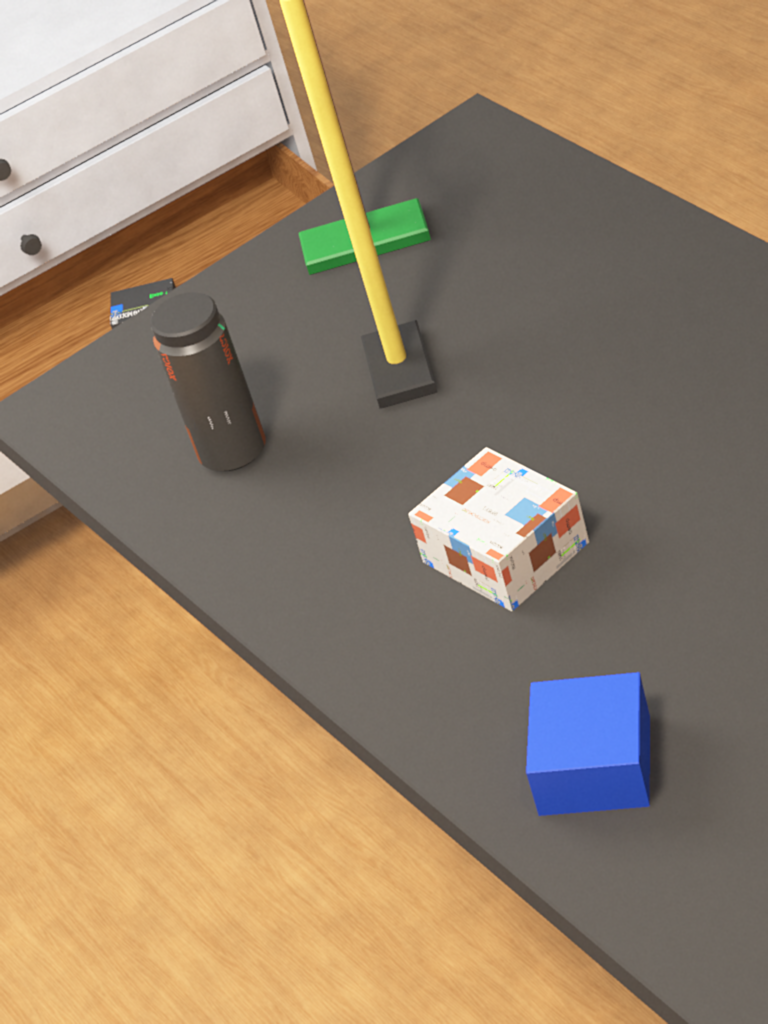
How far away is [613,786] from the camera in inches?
66.15

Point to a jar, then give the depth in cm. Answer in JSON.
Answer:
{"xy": [207, 381], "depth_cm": 198.7}

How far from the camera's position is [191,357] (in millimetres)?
1968

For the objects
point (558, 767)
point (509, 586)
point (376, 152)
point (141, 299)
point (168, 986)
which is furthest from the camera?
point (376, 152)

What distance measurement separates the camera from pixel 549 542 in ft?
6.104

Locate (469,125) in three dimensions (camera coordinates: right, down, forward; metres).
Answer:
(0.083, -0.373, 2.353)

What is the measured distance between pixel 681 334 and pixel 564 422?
5.34 inches

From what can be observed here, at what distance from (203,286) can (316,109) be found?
38.0 centimetres

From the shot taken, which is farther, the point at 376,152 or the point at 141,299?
the point at 376,152

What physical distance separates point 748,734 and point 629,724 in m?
0.093

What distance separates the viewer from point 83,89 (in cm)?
303.8

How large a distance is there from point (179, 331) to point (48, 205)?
1.193m

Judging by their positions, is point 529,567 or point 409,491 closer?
point 529,567

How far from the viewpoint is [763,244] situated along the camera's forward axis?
2.116 meters

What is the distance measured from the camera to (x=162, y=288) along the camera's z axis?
3.193 metres

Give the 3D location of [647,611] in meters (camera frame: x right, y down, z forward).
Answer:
(0.198, 0.075, 1.829)

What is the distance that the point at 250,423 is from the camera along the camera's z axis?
2.037 meters

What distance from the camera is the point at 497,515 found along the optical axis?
1.862 metres
